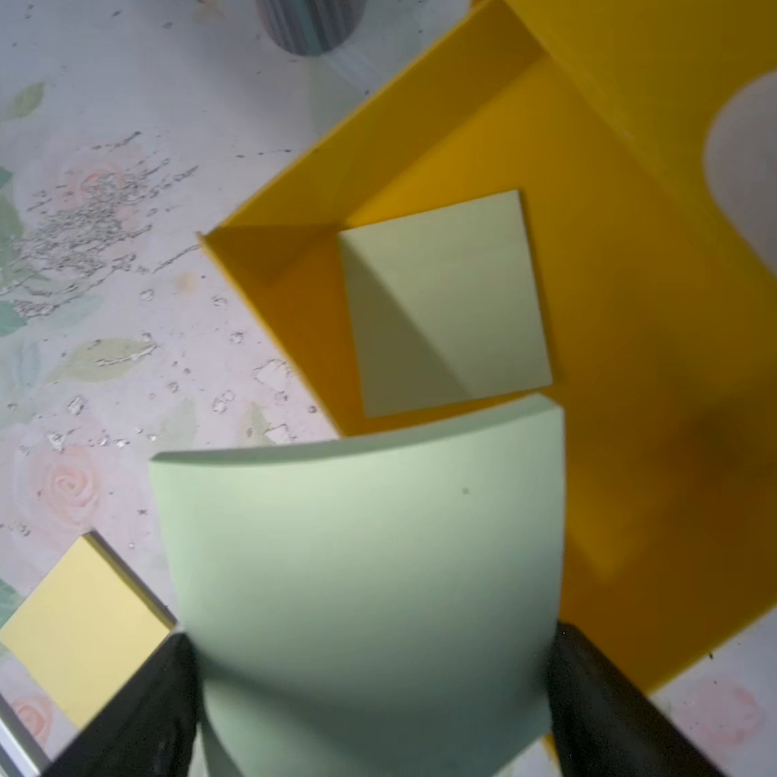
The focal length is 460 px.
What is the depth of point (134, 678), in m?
0.081
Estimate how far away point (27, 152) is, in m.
0.303
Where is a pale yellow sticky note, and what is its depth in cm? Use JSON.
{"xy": [89, 626], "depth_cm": 27.6}
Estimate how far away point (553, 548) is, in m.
0.078
